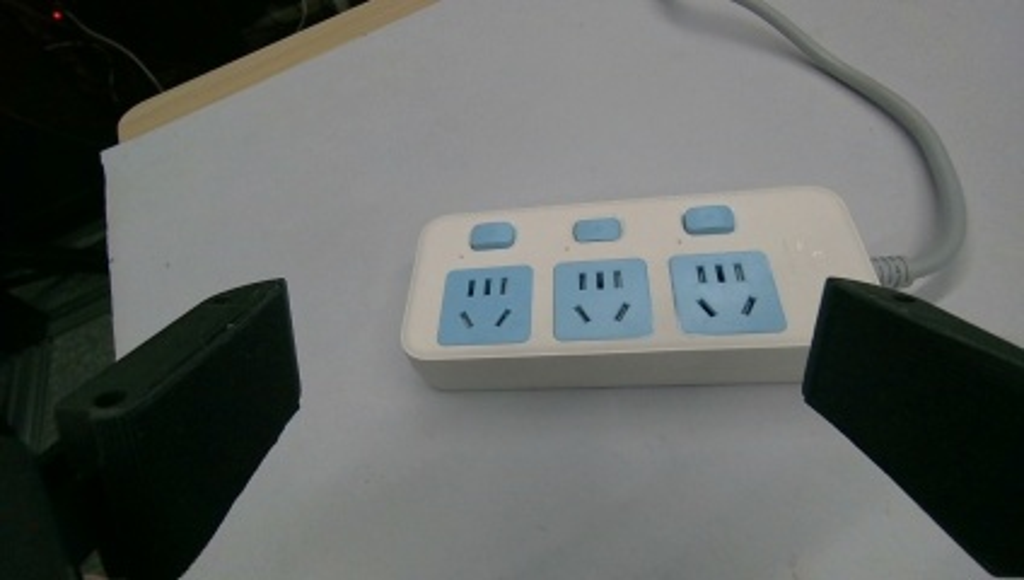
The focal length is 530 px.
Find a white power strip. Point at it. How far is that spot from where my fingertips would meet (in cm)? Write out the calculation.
Where the fingertips would meet: pixel (559, 299), depth ≈ 11.2 cm
White power strip: pixel (633, 286), depth ≈ 18.9 cm
Ahead = object depth - fingertip depth = 18.9 - 11.2 = 7.7 cm
Right of the fingertips ≈ 3.4 cm
Down from the fingertips ≈ -0.3 cm
Straight-line distance = √(ahead² + right² + down²) = √(7.7² + 3.4² + (-0.3)²) = 8.4 cm
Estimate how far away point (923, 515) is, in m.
0.160
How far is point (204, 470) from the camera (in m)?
0.067
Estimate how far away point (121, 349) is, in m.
0.256
